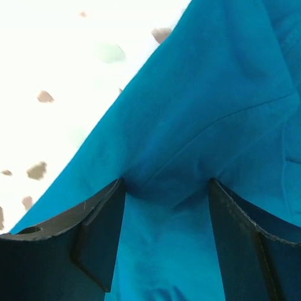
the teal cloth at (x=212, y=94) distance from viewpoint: 12.8 centimetres
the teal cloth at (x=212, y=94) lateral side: right
